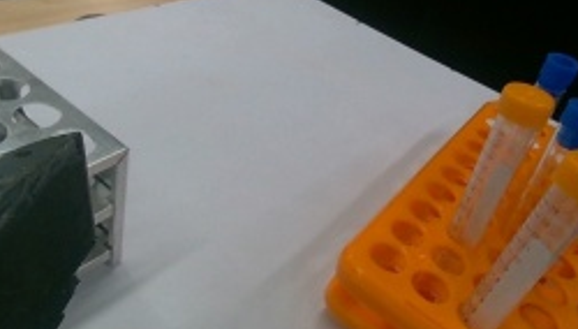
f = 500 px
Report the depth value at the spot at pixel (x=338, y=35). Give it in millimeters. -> 533
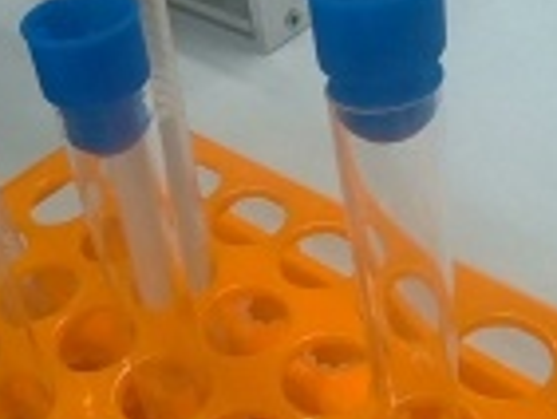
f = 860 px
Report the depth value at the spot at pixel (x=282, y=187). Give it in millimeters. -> 203
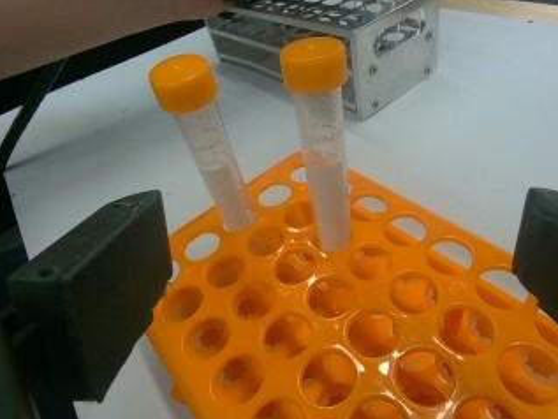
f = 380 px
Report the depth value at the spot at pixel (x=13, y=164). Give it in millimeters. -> 402
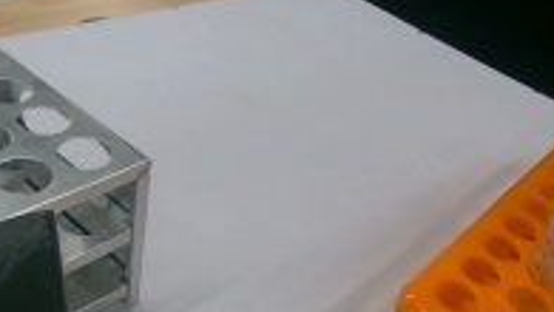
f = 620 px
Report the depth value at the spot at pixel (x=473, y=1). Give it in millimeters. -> 1219
